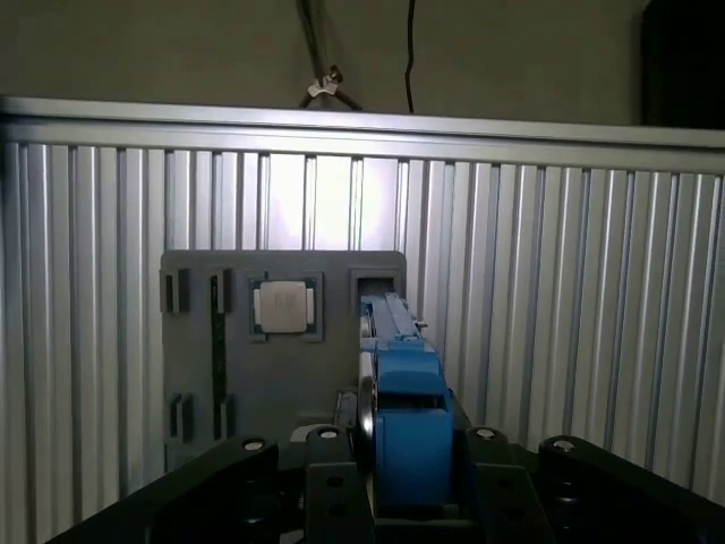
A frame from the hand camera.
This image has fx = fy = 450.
lens-to-disk at (398,397) distance (inches):
5
camera depth of the surface at (295,289) (inches):
14
the surface at (611,183) depth estimate (inches):
15
